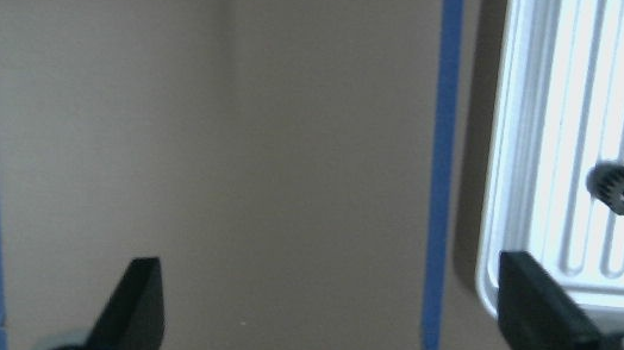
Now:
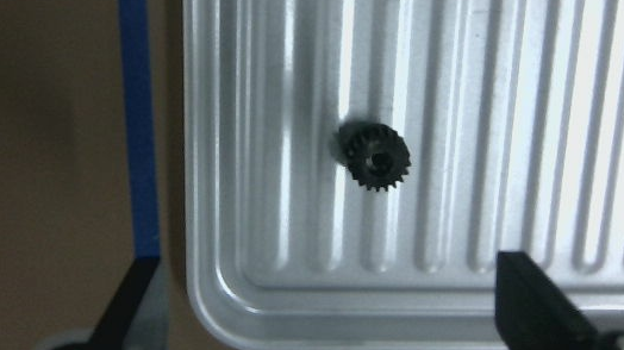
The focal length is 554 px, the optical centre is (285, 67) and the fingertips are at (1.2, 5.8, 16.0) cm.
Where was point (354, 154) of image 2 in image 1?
[611, 188]
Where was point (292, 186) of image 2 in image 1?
[553, 209]
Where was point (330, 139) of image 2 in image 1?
[586, 177]
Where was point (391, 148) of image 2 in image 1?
out of view
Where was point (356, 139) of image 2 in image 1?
[612, 178]
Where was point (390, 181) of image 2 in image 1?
out of view
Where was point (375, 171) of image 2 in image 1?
out of view
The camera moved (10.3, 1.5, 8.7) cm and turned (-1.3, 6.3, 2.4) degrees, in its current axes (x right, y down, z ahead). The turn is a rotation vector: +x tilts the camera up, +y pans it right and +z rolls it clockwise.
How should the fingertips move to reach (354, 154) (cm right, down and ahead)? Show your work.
Same point in image 1: (611, 188)
Lens distortion: small
Corrected for the turn = (611, 188) rotated by (1.3, -6.3, -2.4) degrees = (537, 157)
Parallax in x = 537 - 354 = 183 px
Pixels from centre = 537 - 285 = 252 px
Depth = (focal length · move right - pixels from centre · move ahead) / parallax = (554 · 10.3 - 252 · 8.7) / 183 = (5706.2 - 2192.4) / 183 = 3513.8 / 183 = 19.2 cm
Right of the camera = (x - centre x) · depth / focal length = (354 - 285) · 19.2 / 554 = 2.4 cm
Down from the camera = (y - centre y) · depth / focal length = (154 - 67) · 19.2 / 554 = 3.0 cm
Offset = (right, down, depth) - fingertips = (2.4, 3.0, 19.2) - (1.2, 5.8, 16.0) = (1.2, -2.8, 3.2) cm
Between the fingers? no
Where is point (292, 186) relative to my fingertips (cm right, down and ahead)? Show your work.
Same point in image 1: (553, 209)
Lens distortion: small
Corrected for the turn = (553, 209) rotated by (1.3, -6.3, -2.4) degrees = (485, 180)
Parallax in x = 485 - 292 = 193 px
Pixels from centre = 485 - 285 = 200 px
Depth = (focal length · move right - pixels from centre · move ahead) / parallax = (554 · 10.3 - 200 · 8.7) / 193 = (5706.2 - 1740) / 193 = 3966.2 / 193 = 20.6 cm
Right of the camera = (x - centre x) · depth / focal length = (292 - 285) · 20.6 / 554 = 0.3 cm
Down from the camera = (y - centre y) · depth / focal length = (186 - 67) · 20.6 / 554 = 4.4 cm
Offset = (right, down, depth) - fingertips = (0.3, 4.4, 20.6) - (1.2, 5.8, 16.0) = (-0.9, -1.4, 4.6) cm
Between the fingers? no
